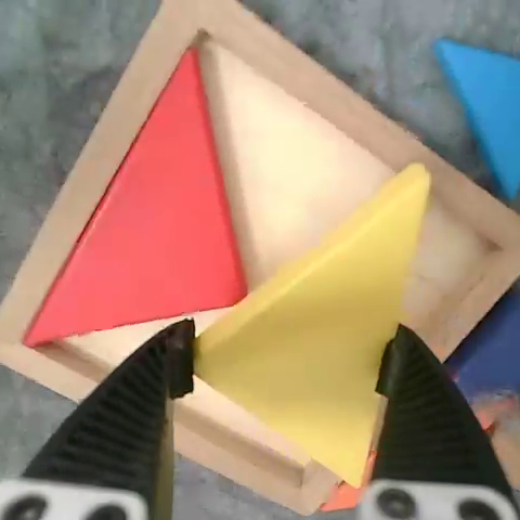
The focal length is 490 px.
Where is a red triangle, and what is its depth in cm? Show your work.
Position in the image: (148, 260)
Opposite edges: (105, 194), (242, 271)
Apparent span = √((242 - 105)² + (271 - 194)²) = 157 px
Real span ≈ 4.5 cm
Depth = focal length × real span / apparent span = 490 × 4.5 / 157 = 14.0 cm
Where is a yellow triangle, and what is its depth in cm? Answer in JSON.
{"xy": [324, 346], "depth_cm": 12.3}
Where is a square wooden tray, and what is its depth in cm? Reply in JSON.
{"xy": [87, 182], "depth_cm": 14.0}
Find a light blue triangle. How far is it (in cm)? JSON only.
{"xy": [507, 102], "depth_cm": 12.9}
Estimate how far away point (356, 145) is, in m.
0.140
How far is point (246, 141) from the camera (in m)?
0.141
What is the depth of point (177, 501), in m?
0.177
